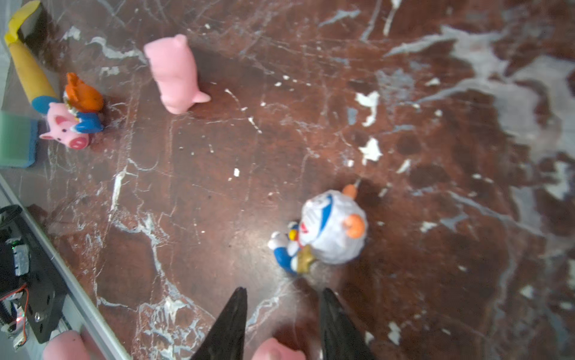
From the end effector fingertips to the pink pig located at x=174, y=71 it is 0.132 meters.
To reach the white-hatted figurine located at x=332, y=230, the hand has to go right.
